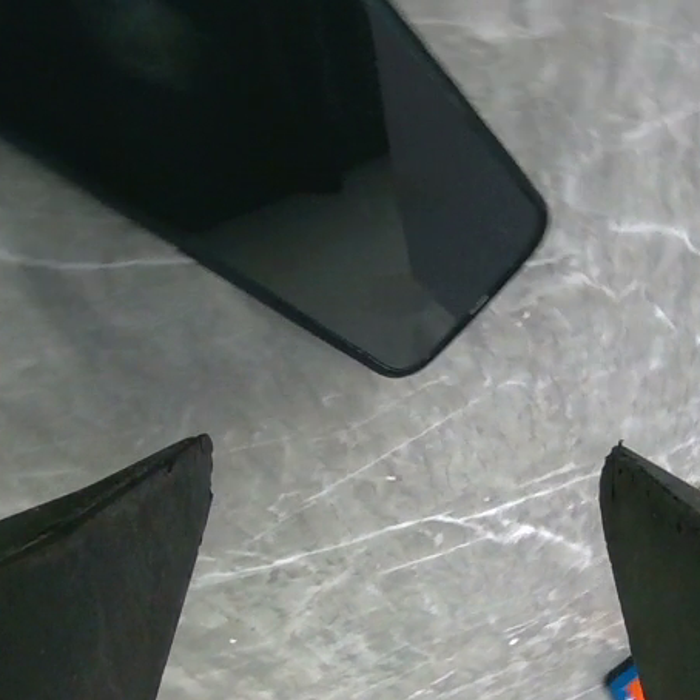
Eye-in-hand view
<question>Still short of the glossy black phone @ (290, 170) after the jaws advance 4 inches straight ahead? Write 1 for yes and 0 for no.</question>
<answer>0</answer>
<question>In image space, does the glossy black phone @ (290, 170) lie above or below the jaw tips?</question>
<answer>The glossy black phone @ (290, 170) appears above the jaw tips in the image.</answer>
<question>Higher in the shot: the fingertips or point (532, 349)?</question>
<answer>Point (532, 349) is higher in the shot.</answer>
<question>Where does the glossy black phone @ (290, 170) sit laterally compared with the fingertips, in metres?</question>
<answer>Best guess: 0.029 metres left.</answer>
